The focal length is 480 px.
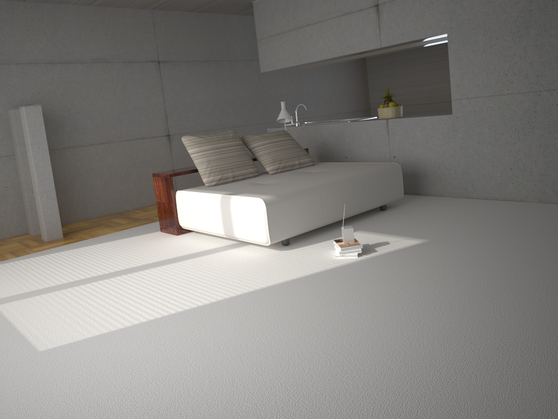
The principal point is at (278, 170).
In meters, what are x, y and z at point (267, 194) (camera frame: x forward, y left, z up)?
(4.52, 0.10, -0.22)

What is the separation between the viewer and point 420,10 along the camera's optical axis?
585cm

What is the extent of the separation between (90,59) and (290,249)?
15.3 ft

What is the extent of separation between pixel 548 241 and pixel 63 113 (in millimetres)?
6276

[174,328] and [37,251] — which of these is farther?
[37,251]

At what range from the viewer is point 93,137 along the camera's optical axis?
23.8 ft

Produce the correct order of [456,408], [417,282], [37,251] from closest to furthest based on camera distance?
[456,408] → [417,282] → [37,251]

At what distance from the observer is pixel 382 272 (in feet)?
11.8

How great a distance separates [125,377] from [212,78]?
674 cm

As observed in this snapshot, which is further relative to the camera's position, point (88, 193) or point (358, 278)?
point (88, 193)

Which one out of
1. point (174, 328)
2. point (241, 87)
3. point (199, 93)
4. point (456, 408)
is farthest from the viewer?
point (241, 87)

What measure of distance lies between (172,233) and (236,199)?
1.37 metres

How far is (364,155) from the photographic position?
685 centimetres

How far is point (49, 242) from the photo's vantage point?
19.4 feet

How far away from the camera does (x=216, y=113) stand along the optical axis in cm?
872

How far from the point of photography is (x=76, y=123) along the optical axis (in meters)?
7.09

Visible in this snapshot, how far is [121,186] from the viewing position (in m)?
7.56

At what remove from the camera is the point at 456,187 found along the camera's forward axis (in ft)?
19.3

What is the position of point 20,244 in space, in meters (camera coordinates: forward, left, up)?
(6.02, 3.23, -0.91)

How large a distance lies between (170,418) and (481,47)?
493 centimetres

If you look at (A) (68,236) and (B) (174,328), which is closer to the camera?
(B) (174,328)

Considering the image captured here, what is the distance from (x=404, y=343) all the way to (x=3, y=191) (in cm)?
591

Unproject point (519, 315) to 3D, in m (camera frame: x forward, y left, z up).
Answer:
(2.69, -1.34, -0.81)
